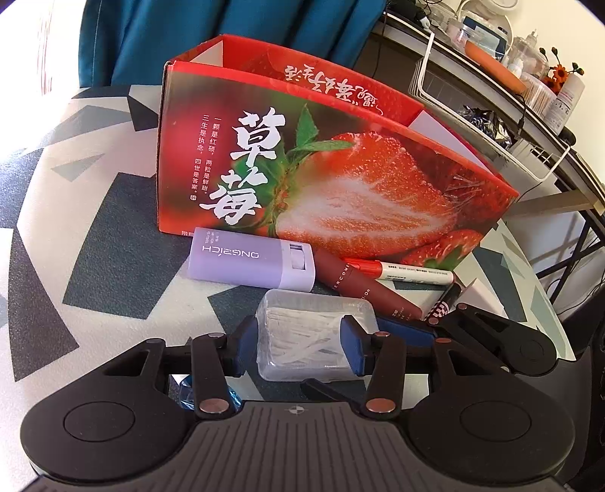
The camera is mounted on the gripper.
Input: Find the real distance, not the image one, between point (x=248, y=94) and point (x=143, y=212).
Output: Straight line: 138 mm.
Input: Find the real distance, not the image one, between point (x=387, y=394) and point (x=415, y=140).
Output: Straight line: 160 mm.
Input: Find the real distance, not the image one, between point (x=297, y=238) and point (x=101, y=373).
Output: Straight line: 177 mm.
Input: Depth estimate for point (x=101, y=373), please.
Output: Maybe 64 mm.
Input: how far away is point (x=143, y=212) from the camera in this shot
Output: Roughly 212 mm from the viewpoint.
Input: Need depth of point (x=297, y=238) from the camera.
Output: 224 mm, roughly.
Input: If I'm looking through this camera, how far away is point (x=415, y=140)?
Output: It's about 165 mm away.
